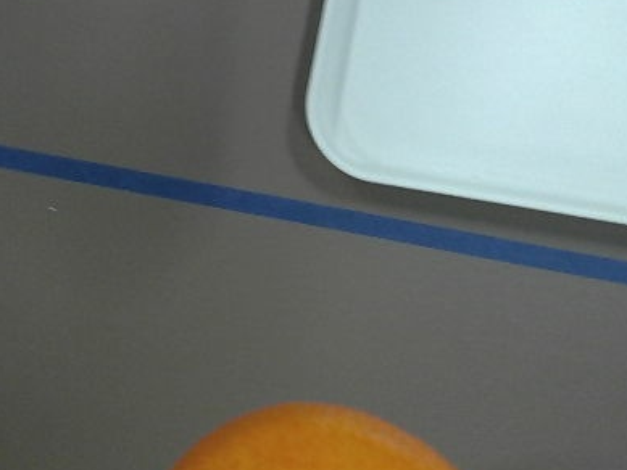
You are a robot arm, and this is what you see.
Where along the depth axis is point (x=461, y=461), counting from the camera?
approximately 33.0 cm
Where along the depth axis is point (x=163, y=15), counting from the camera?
approximately 34.1 cm
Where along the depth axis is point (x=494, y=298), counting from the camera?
approximately 33.6 cm
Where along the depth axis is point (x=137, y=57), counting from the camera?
approximately 33.9 cm
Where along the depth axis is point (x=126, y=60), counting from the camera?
approximately 33.9 cm
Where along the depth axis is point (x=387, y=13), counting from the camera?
approximately 34.5 cm
